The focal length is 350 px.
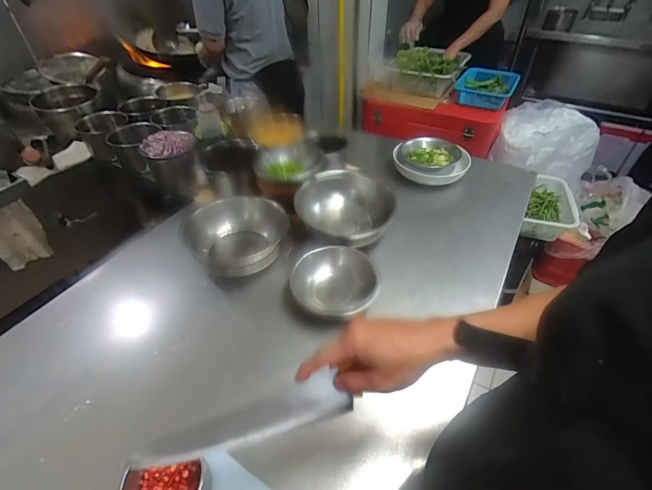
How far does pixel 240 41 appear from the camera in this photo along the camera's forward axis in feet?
4.610

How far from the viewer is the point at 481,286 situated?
734mm

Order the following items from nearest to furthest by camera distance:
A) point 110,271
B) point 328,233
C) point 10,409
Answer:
point 10,409 < point 110,271 < point 328,233

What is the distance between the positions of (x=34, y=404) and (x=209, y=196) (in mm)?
599

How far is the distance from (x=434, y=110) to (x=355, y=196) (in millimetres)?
1002

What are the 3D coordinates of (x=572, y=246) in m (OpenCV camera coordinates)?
(1.099, 0.008, 1.548)

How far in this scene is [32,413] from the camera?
1.985 feet

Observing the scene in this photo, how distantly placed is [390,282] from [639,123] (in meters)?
2.082

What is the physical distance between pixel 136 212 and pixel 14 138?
0.515 meters

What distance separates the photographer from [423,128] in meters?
1.660

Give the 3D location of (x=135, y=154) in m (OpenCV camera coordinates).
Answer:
(-0.621, -0.296, 1.131)

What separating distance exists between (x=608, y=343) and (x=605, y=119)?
88.38 inches

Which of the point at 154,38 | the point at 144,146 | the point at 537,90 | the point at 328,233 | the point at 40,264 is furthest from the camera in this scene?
the point at 537,90

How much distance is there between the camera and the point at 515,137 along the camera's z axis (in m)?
1.566

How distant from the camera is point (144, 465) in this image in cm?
35.9

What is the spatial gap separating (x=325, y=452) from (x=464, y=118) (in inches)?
58.46

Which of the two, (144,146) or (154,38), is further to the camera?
(154,38)

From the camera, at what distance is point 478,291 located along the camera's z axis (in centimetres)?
73.6

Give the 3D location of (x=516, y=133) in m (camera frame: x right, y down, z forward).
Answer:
(0.856, -0.500, 1.564)

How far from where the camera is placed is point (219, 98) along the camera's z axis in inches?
54.01

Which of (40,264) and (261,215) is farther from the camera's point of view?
(40,264)

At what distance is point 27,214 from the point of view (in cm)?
120.6

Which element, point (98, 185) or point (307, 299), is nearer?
point (307, 299)
